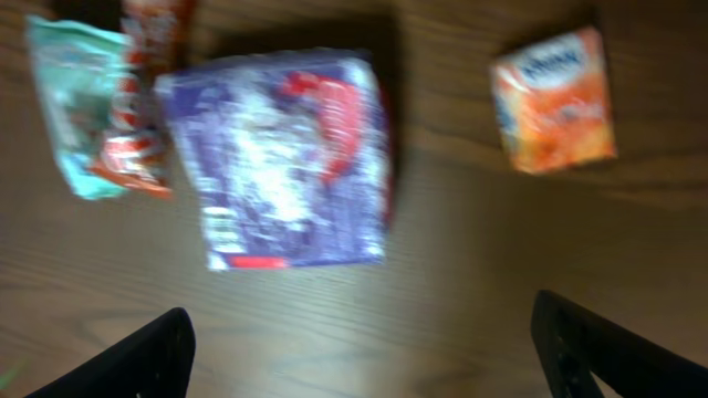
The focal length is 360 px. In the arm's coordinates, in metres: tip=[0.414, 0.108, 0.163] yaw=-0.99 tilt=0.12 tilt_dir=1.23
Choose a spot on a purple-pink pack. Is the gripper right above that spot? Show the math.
Purple-pink pack: pixel (277, 115)
Spot straight below the gripper: (366, 192)
Error right in the picture ≈ -0.049 m
Error up in the picture ≈ 0.043 m
Picture right, in the arm's axes = (cos(yaw), sin(yaw)) = (cos(-0.99), sin(-0.99)) = (0.549, -0.836)
Picture up, in the arm's axes = (-sin(yaw), cos(yaw)) = (0.836, 0.549)
Move = error right × picture right + error up × picture up = -0.049 × (0.549, -0.836) + 0.043 × (0.836, 0.549) = (0.009, 0.065) m
Goal = tip + move = (0.414, 0.108) + (0.009, 0.065) = (0.423, 0.173) m
Length of the move = √(0.009² + 0.065²) = 0.066 m
Lined up (within 0.02 m)? 0.066 ≥ 0.02, so no
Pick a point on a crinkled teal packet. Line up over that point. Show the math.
Crinkled teal packet: pixel (77, 50)
Spot straight below the gripper: (366, 192)
Error right in the picture ≈ -0.173 m
Error up in the picture ≈ 0.078 m
Picture right, in the arm's axes = (cos(yaw), sin(yaw)) = (cos(-0.99), sin(-0.99)) = (0.549, -0.836)
Picture up, in the arm's axes = (-sin(yaw), cos(yaw)) = (0.836, 0.549)
Move = error right × picture right + error up × picture up = -0.173 × (0.549, -0.836) + 0.078 × (0.836, 0.549) = (-0.030, 0.187) m
Goal = tip + move = (0.414, 0.108) + (-0.030, 0.187) = (0.384, 0.295) m
Length of the move = √((-0.030)² + 0.187²) = 0.189 m
Already lined up (within 0.02 m)? 0.189 ≥ 0.02, so no
